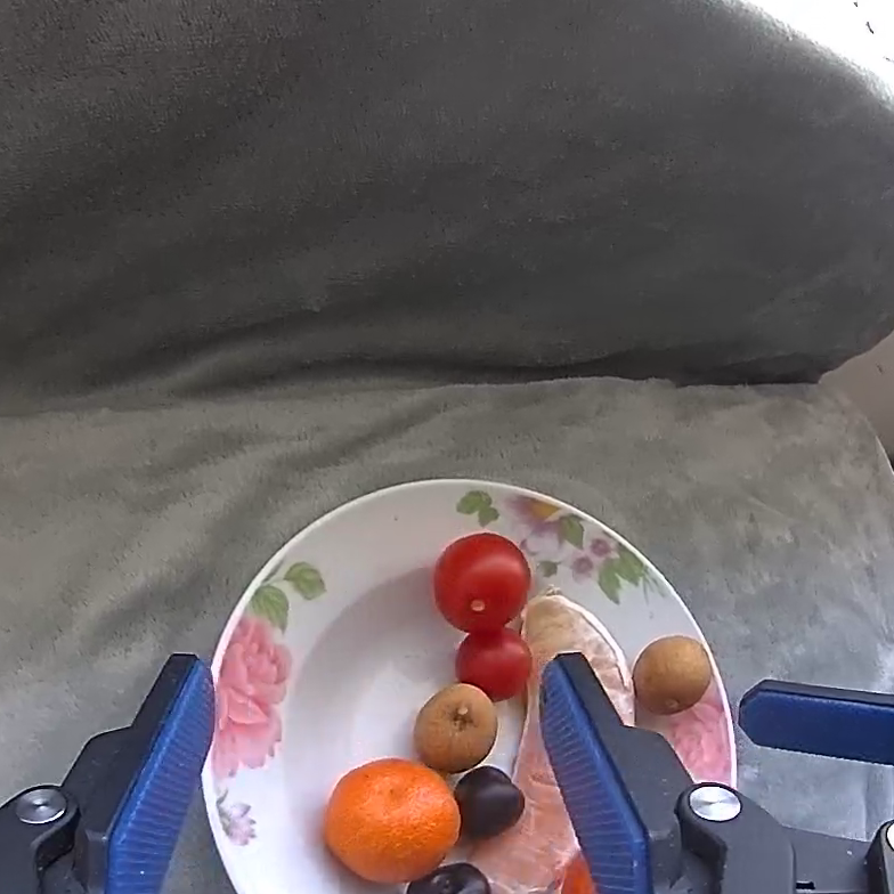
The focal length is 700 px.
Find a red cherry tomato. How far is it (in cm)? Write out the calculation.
Position in the image: (482, 575)
Opposite edges: (481, 533), (481, 630)
Span in the image = 630 - 533 = 97 px
Physical span ≈ 3.1 cm
Distance from the camera = focal length · physical span / span in the image = 700 · 3.1 / 97 = 22.4 cm
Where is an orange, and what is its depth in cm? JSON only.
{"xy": [393, 822], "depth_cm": 17.0}
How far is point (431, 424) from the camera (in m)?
0.280
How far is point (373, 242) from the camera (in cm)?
24.1
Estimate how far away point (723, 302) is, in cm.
31.2
